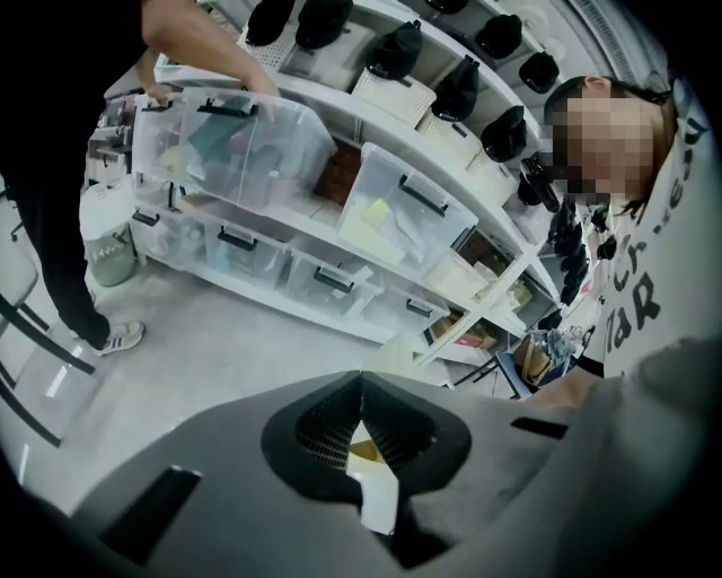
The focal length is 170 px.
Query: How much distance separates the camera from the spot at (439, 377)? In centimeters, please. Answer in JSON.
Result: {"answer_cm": 113.1}
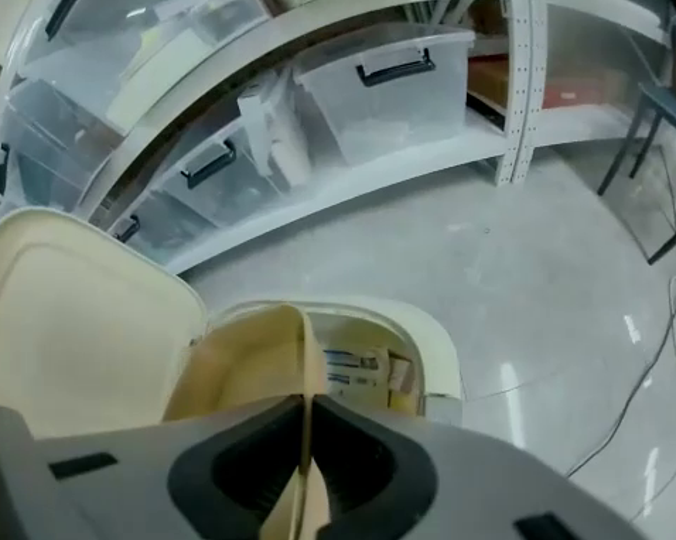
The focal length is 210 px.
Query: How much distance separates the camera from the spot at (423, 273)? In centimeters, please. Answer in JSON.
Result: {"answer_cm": 60.4}
